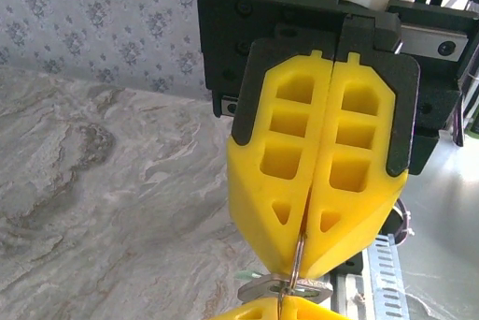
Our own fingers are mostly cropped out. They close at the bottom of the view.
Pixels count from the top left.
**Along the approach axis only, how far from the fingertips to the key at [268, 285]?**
Around 8 mm forward.

